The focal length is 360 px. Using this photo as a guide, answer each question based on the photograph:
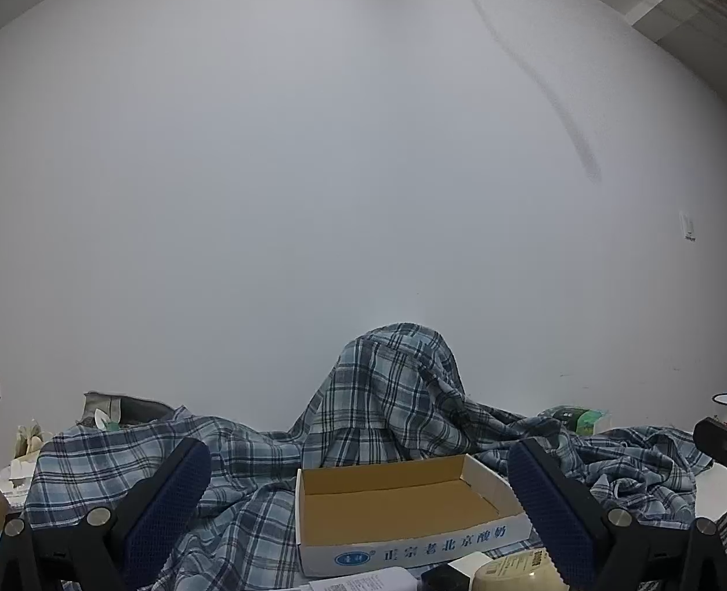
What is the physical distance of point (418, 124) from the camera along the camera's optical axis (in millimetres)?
707

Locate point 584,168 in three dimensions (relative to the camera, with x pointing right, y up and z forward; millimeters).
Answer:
(578, 352, 771)

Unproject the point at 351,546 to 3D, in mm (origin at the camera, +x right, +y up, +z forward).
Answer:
(-10, -213, 250)

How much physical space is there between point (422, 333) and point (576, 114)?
0.82 meters

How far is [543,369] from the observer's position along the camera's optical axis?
698 millimetres

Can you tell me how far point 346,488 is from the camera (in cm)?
42.7

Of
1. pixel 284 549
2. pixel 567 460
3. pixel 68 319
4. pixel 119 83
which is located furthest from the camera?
pixel 119 83

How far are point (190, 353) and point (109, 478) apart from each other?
0.32 metres

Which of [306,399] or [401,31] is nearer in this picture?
[306,399]

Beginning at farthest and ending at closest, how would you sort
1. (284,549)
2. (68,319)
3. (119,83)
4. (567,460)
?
(119,83) → (68,319) → (567,460) → (284,549)

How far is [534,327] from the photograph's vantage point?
27.67 inches

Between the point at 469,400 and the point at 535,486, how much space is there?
1.421ft

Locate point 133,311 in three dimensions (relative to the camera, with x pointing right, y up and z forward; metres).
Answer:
(-0.445, -0.019, 0.587)

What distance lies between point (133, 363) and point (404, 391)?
511 mm

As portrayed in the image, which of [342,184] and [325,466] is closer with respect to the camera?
[325,466]

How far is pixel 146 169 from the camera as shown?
616 millimetres

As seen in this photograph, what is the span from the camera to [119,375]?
22.38 inches

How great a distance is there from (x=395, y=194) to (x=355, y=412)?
0.42 metres

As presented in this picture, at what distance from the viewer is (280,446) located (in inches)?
18.64

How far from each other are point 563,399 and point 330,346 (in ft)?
1.77

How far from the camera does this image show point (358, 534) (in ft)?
1.07

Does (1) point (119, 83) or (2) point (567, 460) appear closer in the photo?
(2) point (567, 460)

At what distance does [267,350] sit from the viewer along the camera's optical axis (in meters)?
0.62
